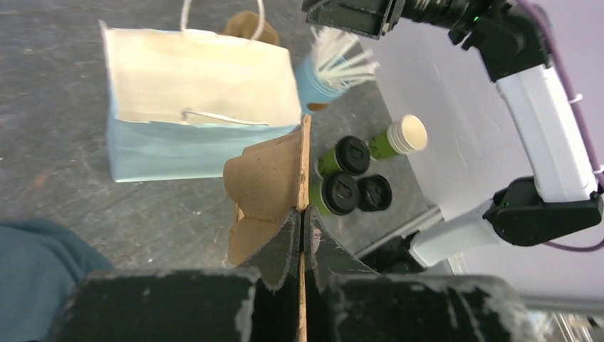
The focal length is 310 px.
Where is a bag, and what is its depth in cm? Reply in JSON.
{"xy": [204, 92], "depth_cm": 36.4}
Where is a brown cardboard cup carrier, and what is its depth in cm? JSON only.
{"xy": [265, 174], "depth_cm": 17.5}
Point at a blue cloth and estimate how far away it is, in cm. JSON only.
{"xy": [47, 258], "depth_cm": 36.6}
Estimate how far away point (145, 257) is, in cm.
50.4
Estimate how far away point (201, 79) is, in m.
0.370
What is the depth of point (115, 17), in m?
0.581
